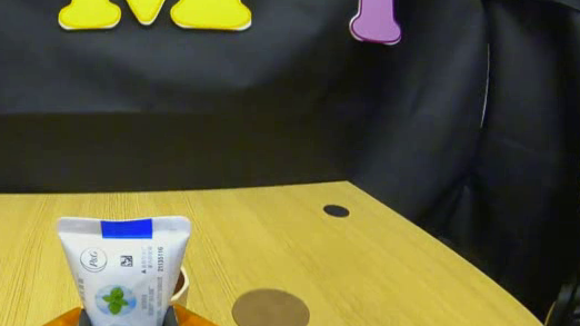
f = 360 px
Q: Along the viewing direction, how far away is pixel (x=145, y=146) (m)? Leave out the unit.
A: 0.603
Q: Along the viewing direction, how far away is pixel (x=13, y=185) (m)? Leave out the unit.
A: 0.506
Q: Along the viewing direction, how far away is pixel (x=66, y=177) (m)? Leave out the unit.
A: 0.553
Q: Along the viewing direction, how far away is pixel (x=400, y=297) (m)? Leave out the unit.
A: 0.456
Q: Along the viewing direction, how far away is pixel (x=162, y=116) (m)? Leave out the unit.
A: 0.598
